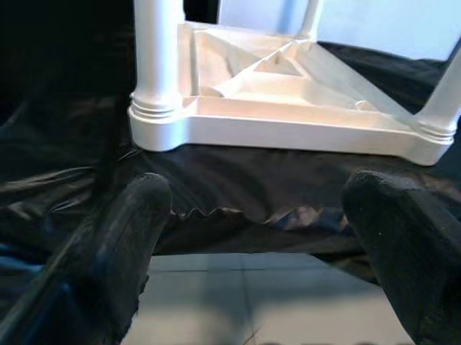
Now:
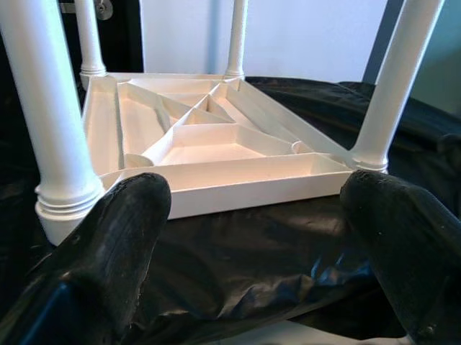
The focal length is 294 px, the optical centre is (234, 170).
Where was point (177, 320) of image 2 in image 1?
[231, 217]
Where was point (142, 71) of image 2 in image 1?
[216, 24]
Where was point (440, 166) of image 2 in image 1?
out of view
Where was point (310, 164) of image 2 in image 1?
[373, 120]
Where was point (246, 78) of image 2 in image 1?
[318, 42]
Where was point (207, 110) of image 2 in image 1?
[276, 63]
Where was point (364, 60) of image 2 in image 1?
[454, 35]
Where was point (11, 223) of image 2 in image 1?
[106, 124]
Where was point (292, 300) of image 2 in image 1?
[333, 227]
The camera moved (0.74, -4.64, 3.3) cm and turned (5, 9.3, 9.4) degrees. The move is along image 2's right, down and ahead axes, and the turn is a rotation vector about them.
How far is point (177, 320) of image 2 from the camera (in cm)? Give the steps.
Same point in image 1: (231, 217)
Lens distortion: small
Corrected for the turn = (231, 217) rotated by (-5, -9.3, -9.4) degrees = (193, 248)
Disparity in y = 248 - 320 = -72 px
Pixels from centre = 248 - 170 = 78 px
Depth = (focal length * move down - pixels from centre * move ahead) / disparity = (294 * (-4.64) - 78 * 3.3) / (-72) = (-1364.16 - 257.4) / (-72) = -1621.56 / (-72) = 22.5 cm
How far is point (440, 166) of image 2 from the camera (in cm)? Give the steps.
Same point in image 1: out of view, so can't triangulate
Depth ~ 48.4 cm
